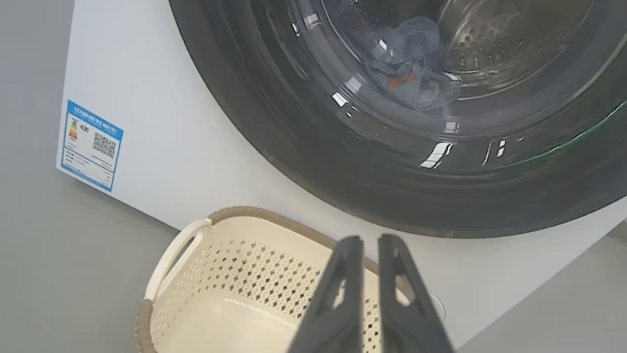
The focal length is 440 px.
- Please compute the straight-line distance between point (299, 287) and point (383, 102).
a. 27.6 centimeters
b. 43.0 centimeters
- a
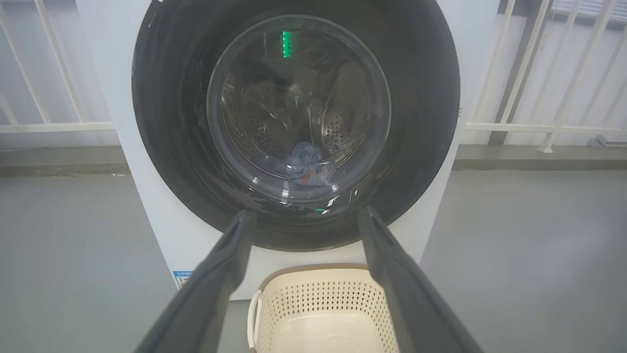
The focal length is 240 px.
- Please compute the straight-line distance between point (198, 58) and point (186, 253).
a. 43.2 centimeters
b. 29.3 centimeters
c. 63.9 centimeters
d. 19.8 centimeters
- a
